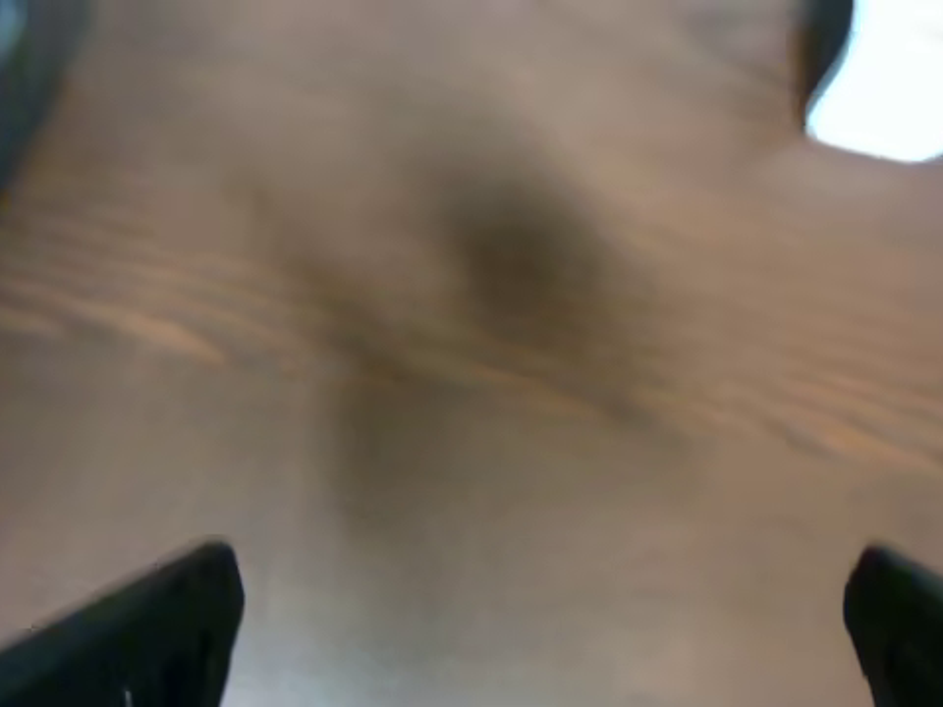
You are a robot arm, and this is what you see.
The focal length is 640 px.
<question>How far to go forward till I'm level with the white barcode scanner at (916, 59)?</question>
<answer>0.287m.</answer>
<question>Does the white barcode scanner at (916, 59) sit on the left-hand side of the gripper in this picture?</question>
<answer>No.</answer>
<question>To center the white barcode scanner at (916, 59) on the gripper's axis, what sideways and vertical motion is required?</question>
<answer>0.193m right, 0.066m up.</answer>
